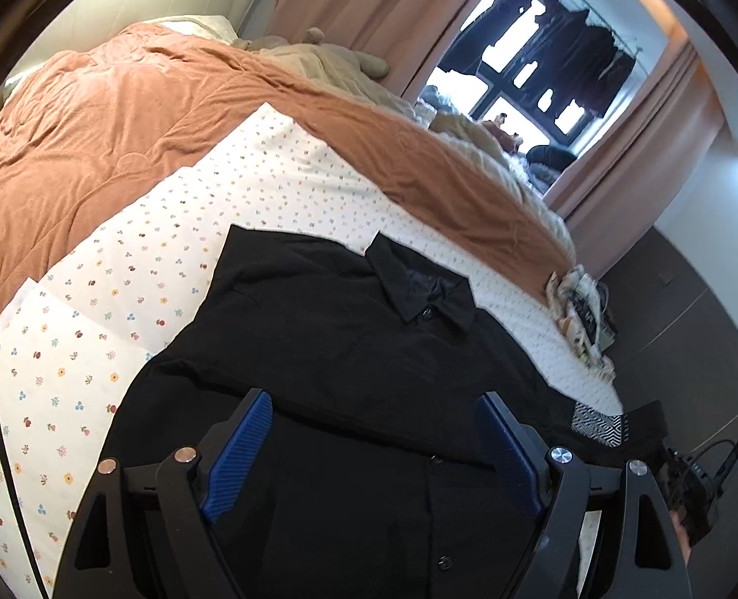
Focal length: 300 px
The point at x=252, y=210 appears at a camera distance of 0.364m.
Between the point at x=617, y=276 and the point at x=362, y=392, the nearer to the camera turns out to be the point at x=362, y=392.
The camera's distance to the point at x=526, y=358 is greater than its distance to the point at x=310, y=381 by 0.220m.
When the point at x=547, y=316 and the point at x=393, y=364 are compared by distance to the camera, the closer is the point at x=393, y=364.
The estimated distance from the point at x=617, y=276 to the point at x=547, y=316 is 1.417m.
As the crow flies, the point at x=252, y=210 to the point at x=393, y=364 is 0.265m.
